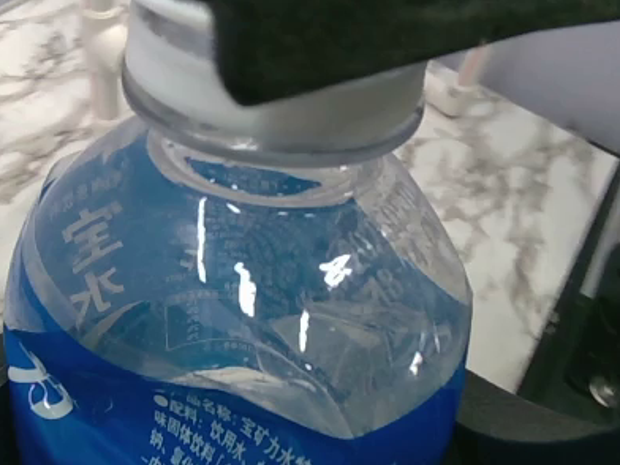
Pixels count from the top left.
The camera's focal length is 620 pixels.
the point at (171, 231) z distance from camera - 0.074 meters
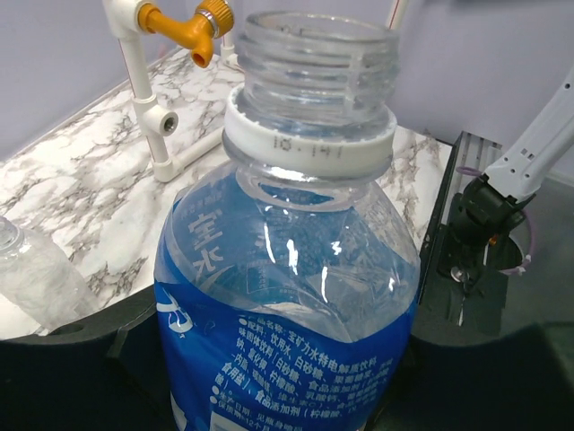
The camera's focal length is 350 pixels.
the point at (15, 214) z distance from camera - 0.551 meters
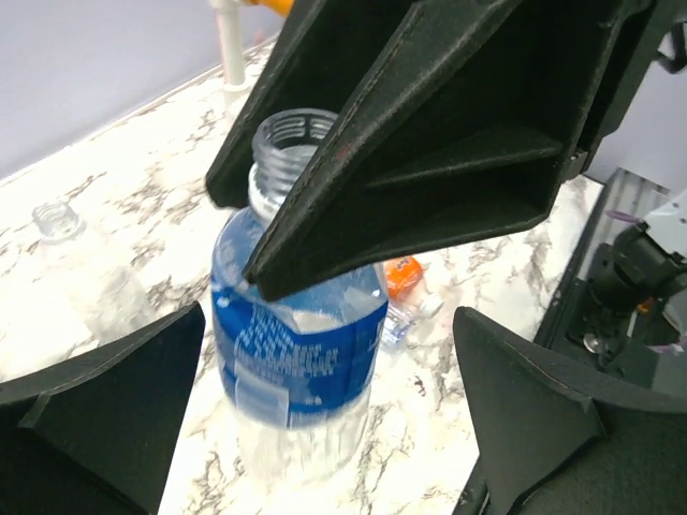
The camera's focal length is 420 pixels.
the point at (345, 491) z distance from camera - 0.415 meters
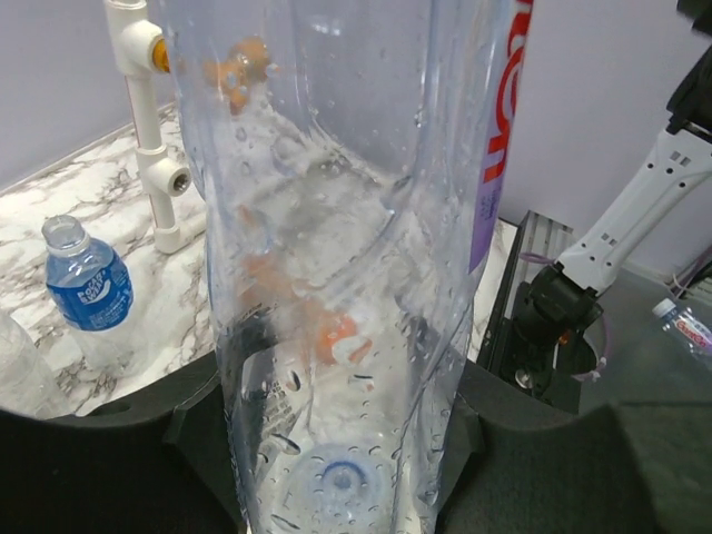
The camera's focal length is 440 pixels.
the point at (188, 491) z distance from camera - 0.073 meters
